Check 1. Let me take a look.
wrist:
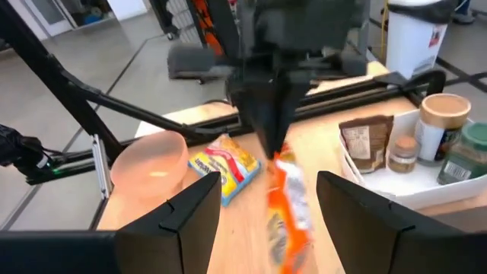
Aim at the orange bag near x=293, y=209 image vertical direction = down
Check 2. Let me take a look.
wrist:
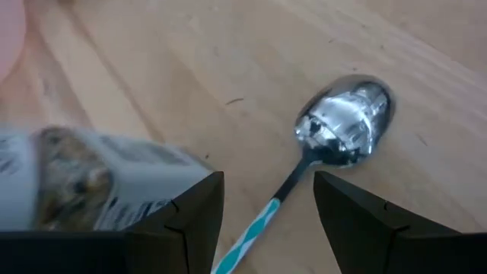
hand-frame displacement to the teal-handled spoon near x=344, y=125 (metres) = 0.035 right, 0.022 up, 0.011 forward
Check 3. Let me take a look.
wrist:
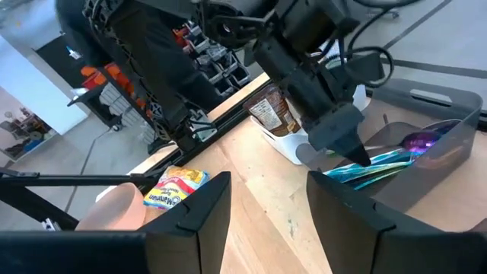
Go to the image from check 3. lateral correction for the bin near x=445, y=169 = right
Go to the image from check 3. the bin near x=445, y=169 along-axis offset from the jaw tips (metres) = 0.174
